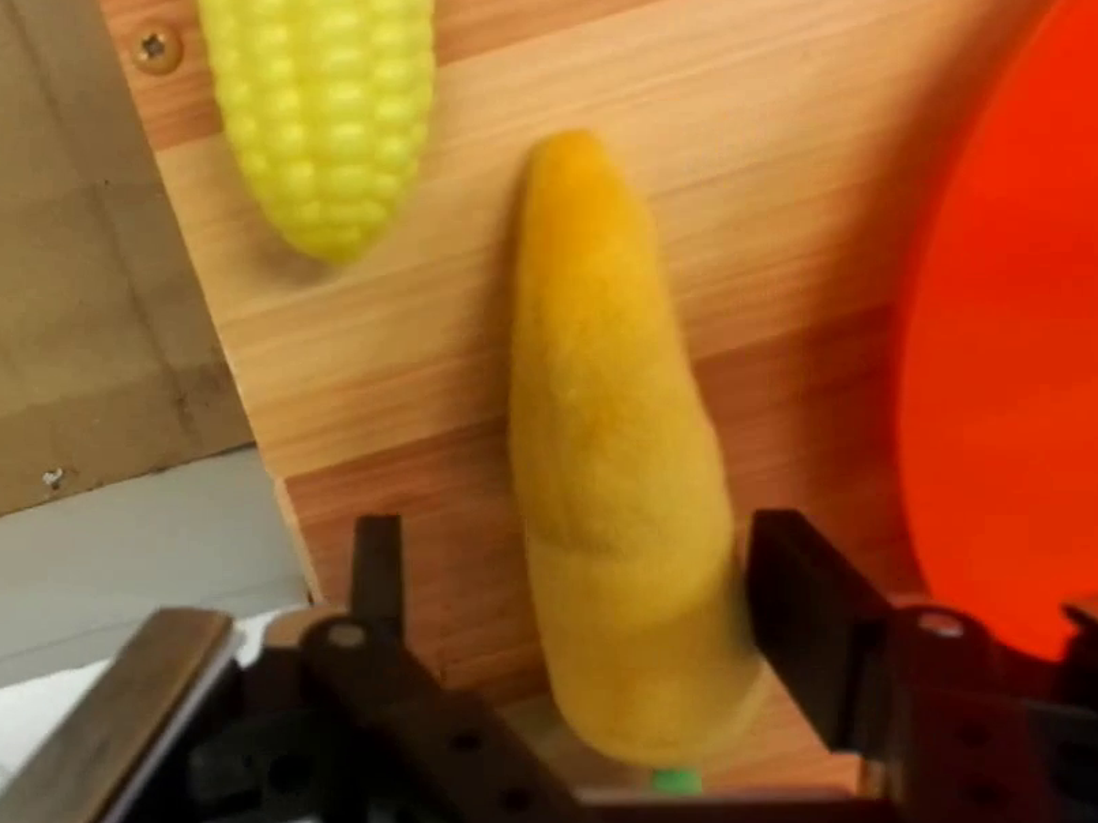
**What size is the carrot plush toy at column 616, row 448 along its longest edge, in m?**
0.105 m.

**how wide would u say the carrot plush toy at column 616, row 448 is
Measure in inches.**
1.3 in.

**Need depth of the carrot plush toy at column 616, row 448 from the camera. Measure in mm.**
148 mm.

